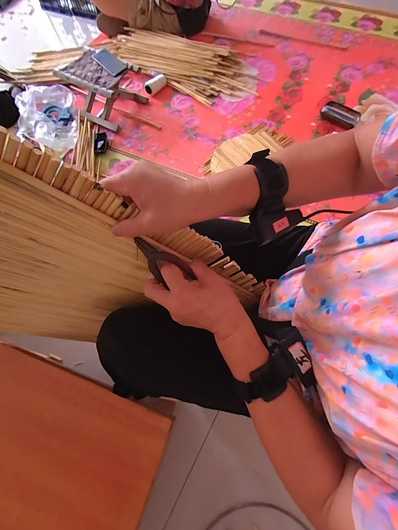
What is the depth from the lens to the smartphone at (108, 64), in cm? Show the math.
Edges: (95, 52), (125, 72)
Actual size across the line of sight ≈ 14.5 cm
Size in pixels = √((125 − 95)² + (72 − 52)²) = 36 px
Focal length ≈ 230 px
Distance from the camera = focal length × actual size ÷ size in pixels = 230 × 14.5 ÷ 36 = 92.6 cm
